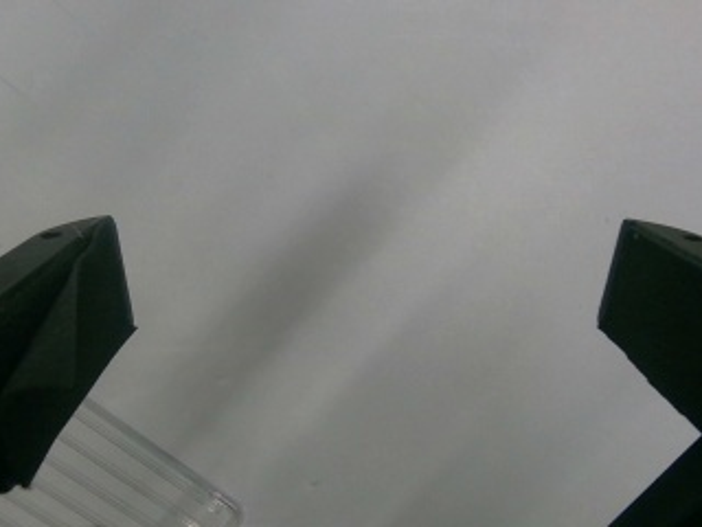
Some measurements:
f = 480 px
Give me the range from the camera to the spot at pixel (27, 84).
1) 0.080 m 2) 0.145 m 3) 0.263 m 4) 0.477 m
2

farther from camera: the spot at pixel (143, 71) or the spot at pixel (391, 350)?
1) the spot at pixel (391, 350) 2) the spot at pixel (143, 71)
1

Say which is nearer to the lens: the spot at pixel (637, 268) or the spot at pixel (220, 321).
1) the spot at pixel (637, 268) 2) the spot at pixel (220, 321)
1

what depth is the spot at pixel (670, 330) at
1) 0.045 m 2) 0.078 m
2

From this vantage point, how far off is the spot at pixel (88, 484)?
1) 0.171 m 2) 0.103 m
1

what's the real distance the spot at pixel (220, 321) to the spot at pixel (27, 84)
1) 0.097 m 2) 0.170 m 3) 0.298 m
1

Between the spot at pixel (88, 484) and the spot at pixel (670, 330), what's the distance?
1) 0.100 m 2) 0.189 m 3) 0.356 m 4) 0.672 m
2

